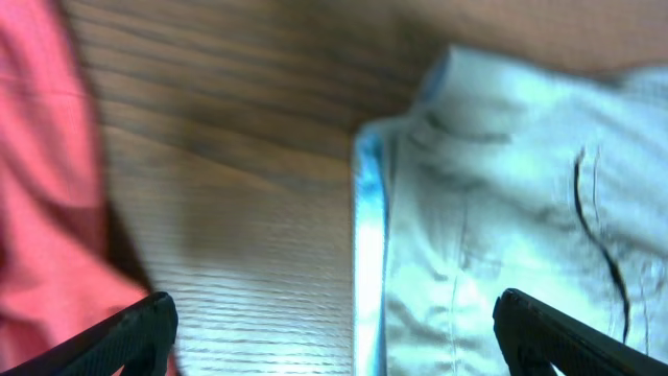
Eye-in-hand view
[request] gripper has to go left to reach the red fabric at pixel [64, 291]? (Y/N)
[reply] Y
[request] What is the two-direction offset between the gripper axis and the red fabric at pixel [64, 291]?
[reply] 11.0 centimetres to the left, 2.5 centimetres down
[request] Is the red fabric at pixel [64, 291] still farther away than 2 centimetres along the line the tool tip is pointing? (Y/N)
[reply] Y
